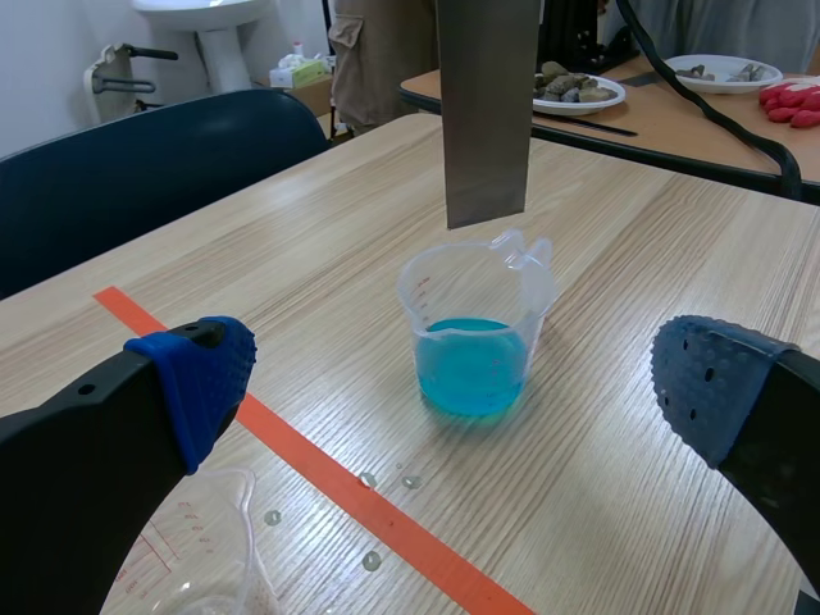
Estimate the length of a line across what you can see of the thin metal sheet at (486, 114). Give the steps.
Real span ≈ 4.2 cm
Endpoints: (442, 114), (531, 114)
Apparent span = 531 - 442 = 89 px
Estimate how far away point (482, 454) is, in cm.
31.3
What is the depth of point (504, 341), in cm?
29.6
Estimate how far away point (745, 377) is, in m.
0.081
